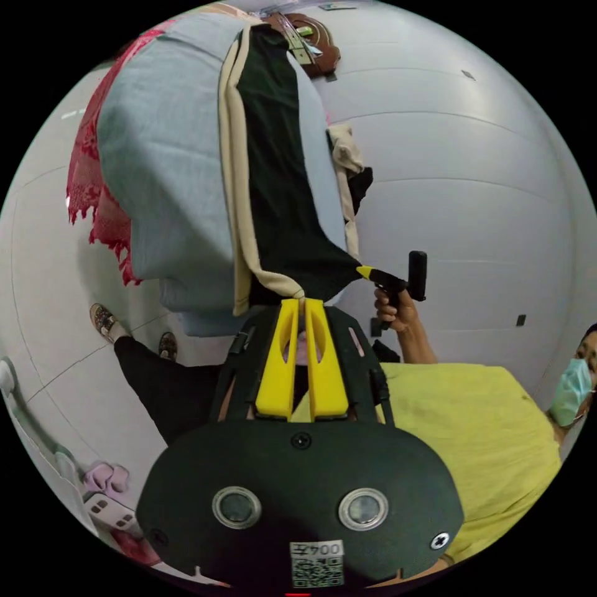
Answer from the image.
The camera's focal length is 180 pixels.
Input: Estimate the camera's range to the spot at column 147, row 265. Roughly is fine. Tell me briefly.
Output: The range from the camera to the spot at column 147, row 265 is 0.18m.
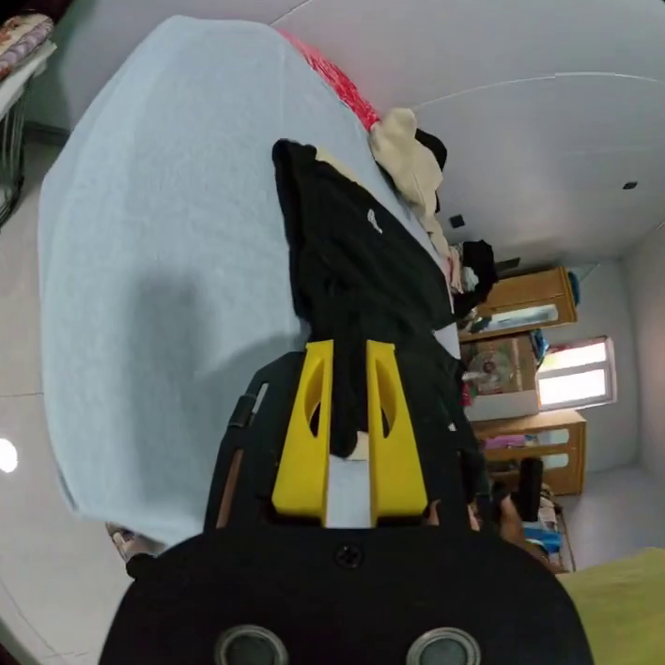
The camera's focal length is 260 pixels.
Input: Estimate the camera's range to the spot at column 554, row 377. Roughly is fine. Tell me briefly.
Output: The range from the camera to the spot at column 554, row 377 is 2.65m.
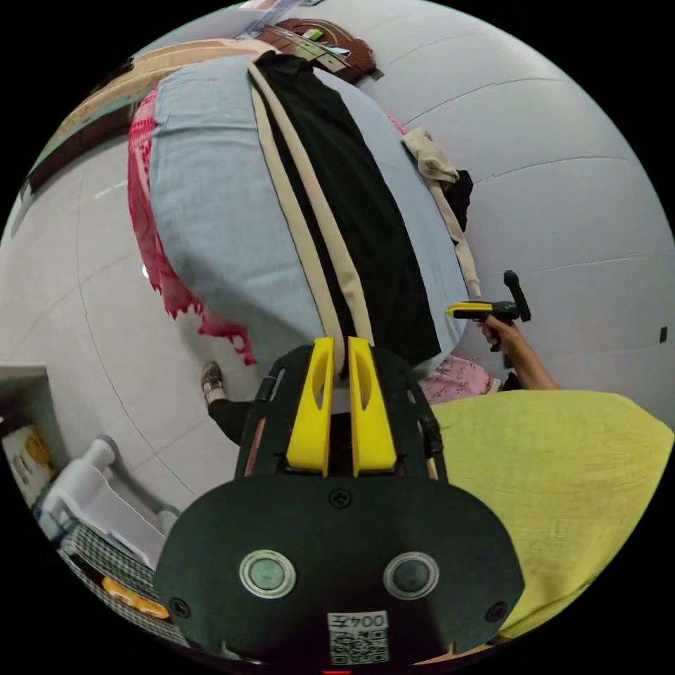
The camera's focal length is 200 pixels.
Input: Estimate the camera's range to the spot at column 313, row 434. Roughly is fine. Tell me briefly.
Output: The range from the camera to the spot at column 313, row 434 is 0.07m.
